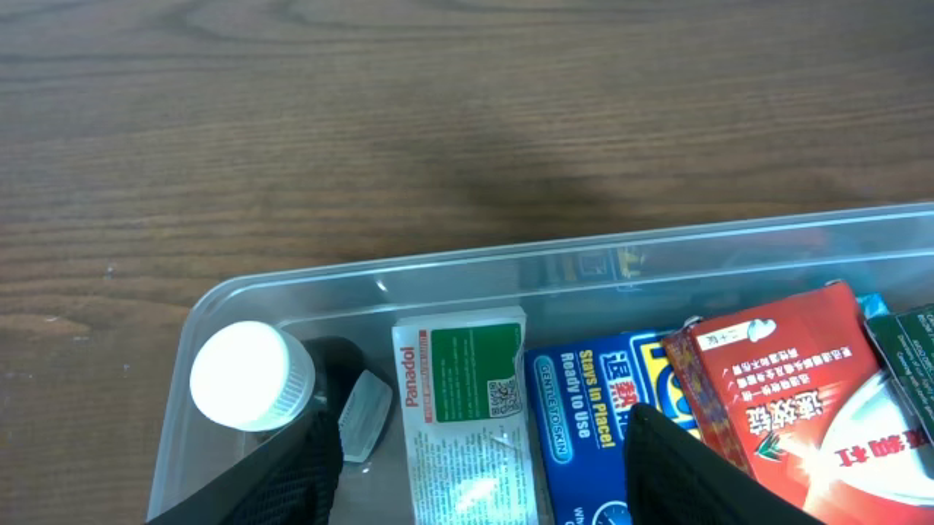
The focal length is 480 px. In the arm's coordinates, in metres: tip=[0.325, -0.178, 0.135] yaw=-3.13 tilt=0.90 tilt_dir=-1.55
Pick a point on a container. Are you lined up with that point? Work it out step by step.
Container: at (594, 286)
Spot straight below the gripper: (470, 457)
Gap right in the picture ≈ 0.048 m
Gap up in the picture ≈ 0.061 m
Picture right, in the arm's axes = (cos(yaw), sin(yaw)) = (cos(-3.13), sin(-3.13)) = (-1.000, -0.012)
Picture up, in the arm's axes = (-sin(yaw), cos(yaw)) = (0.012, -1.000)
Move = gap right * picture right + gap up * picture up = 0.048 * (-1.000, -0.012) + 0.061 * (0.012, -1.000) = (-0.047, -0.062) m
Target = tip + move = (0.325, -0.178) + (-0.047, -0.062) = (0.278, -0.240) m
Length of the move = sqrt((-0.047)^2 + (-0.062)^2) = 0.078 m
Lined up (within 0.02 m)? 0.078 >= 0.02, so no
